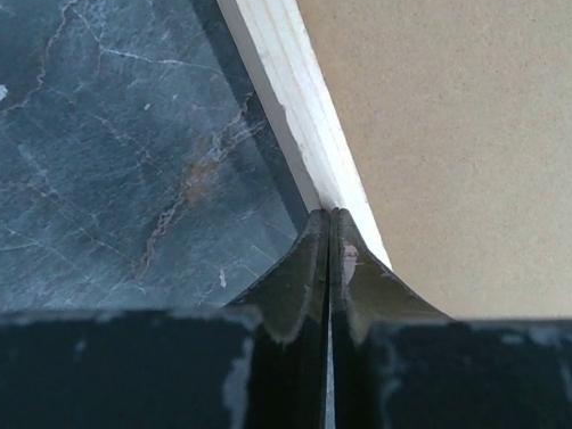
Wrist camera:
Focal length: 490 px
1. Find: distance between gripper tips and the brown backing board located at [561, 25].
Around 10.3 cm
